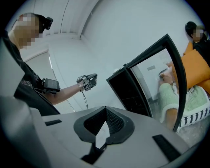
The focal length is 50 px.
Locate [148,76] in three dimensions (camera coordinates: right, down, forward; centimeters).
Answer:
(30.1, -4.4, 28.0)

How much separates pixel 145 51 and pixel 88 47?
1.580 m

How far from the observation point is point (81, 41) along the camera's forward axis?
1.215 metres

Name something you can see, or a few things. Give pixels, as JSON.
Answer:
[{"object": "open fridge", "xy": [128, 93]}]

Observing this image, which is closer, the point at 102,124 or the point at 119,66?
the point at 102,124

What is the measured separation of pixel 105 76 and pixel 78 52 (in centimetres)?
89.8

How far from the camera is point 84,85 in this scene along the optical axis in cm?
38.0

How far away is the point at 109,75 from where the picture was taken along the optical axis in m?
1.237

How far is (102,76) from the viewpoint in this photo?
112.3cm

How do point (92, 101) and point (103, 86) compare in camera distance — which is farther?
point (103, 86)

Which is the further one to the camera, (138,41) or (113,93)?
(113,93)

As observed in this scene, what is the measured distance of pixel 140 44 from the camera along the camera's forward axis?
1.897 ft

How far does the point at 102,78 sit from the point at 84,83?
0.746 metres

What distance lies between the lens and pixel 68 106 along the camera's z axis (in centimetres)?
64.8

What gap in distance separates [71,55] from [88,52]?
0.487 m

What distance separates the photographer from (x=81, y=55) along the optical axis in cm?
102.8

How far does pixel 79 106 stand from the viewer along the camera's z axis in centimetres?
68.2

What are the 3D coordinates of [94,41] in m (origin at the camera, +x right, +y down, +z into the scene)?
(-0.288, -1.098, 1.089)
